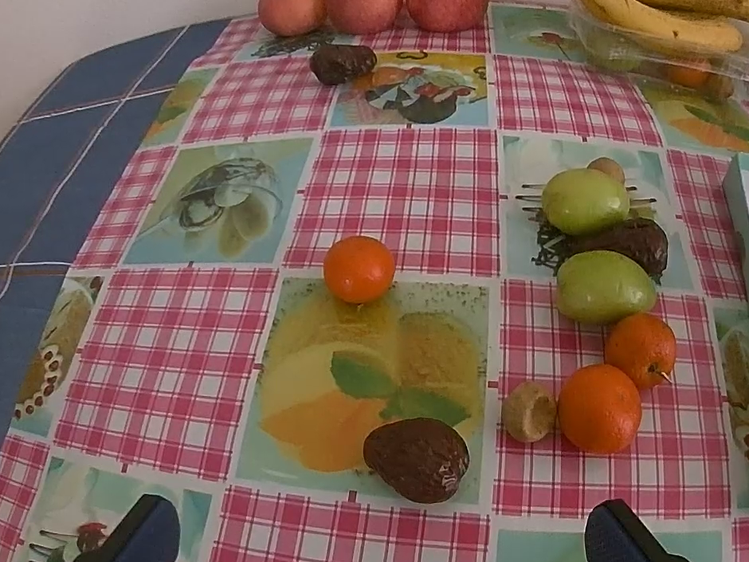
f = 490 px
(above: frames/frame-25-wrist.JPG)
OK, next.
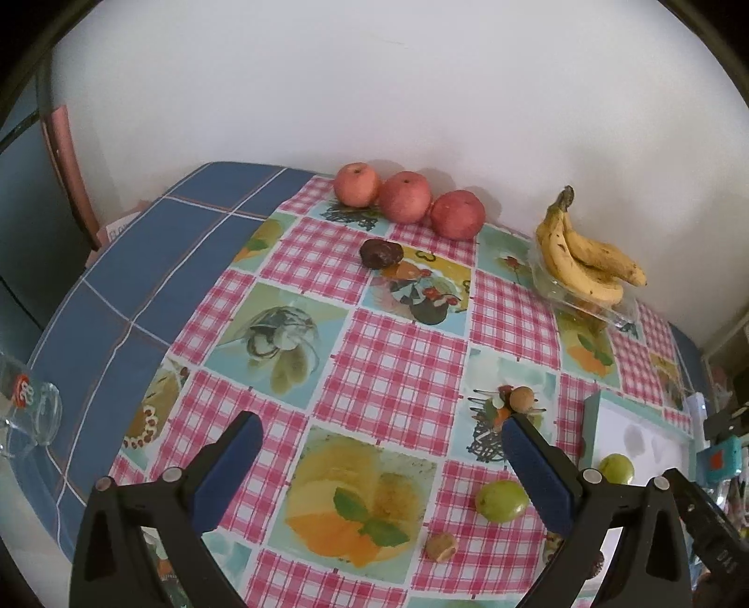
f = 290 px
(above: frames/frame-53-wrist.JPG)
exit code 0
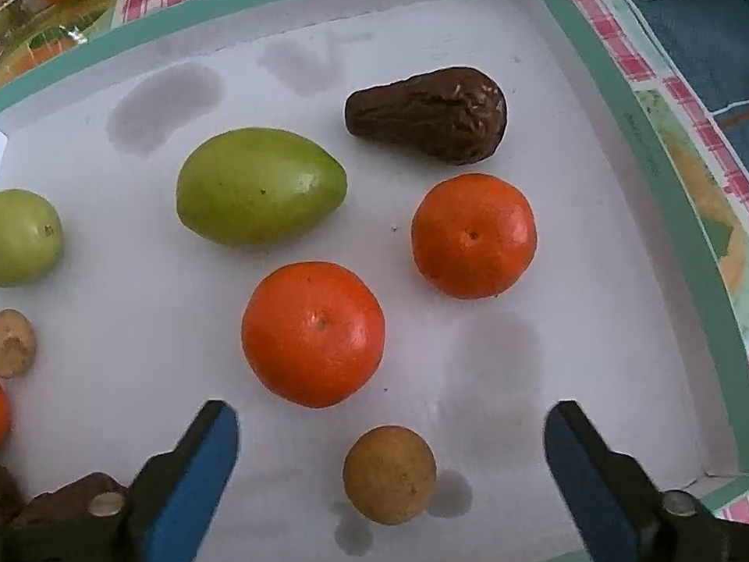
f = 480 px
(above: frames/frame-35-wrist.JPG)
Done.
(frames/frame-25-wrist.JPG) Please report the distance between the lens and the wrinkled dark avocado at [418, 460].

approximately 0.190 meters

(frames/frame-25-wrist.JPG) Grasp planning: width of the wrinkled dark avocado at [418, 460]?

approximately 0.041 meters

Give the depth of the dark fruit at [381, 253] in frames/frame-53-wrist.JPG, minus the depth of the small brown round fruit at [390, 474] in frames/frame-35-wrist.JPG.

0.193 meters

